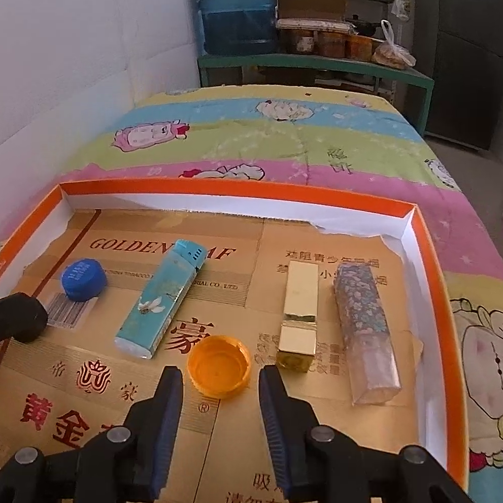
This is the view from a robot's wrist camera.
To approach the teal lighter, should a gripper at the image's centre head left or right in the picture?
Left.
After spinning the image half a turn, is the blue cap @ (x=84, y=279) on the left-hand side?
No.
